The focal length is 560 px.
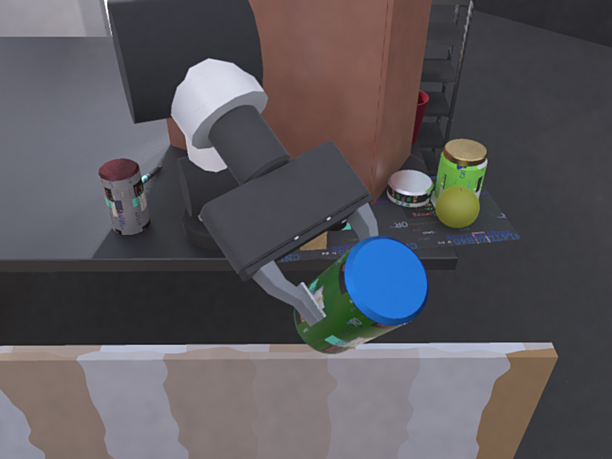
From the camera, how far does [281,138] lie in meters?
1.067

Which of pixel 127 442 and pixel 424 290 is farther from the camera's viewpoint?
pixel 127 442

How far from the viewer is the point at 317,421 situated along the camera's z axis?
66.9 centimetres

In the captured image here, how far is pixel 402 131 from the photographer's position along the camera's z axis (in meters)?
1.091

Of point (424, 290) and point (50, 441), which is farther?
point (50, 441)

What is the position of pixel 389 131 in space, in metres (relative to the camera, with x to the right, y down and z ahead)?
(0.152, -0.176, 1.011)

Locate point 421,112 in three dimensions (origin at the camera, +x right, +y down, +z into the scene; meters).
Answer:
(0.245, -0.249, 1.183)

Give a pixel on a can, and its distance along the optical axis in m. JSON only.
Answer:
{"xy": [366, 295], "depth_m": 0.379}

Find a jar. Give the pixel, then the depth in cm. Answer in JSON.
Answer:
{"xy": [461, 166], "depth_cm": 99.3}

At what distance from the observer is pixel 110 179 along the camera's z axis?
90.3cm

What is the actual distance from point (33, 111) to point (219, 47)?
109.7 cm

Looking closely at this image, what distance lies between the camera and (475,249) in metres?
1.953

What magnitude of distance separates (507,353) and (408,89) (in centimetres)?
59.0

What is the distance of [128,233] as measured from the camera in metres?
0.970

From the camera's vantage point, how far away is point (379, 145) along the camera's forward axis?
3.218 ft

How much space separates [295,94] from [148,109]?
57.9 centimetres

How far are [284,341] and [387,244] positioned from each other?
1267 mm

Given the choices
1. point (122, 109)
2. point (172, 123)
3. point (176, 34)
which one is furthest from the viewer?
point (122, 109)

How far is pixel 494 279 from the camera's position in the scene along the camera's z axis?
1.832 meters
